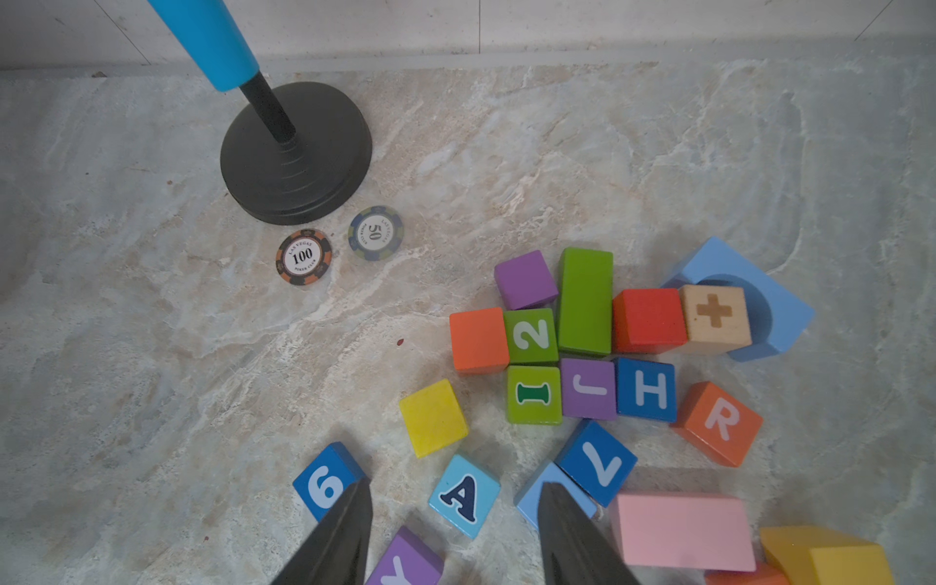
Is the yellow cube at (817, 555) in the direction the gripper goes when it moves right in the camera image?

yes

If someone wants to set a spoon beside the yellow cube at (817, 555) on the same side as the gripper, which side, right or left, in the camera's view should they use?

left

